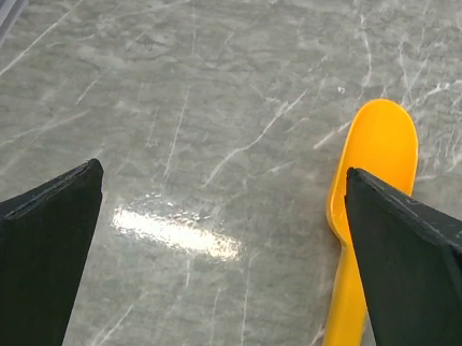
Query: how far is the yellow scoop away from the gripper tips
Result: around 208 mm
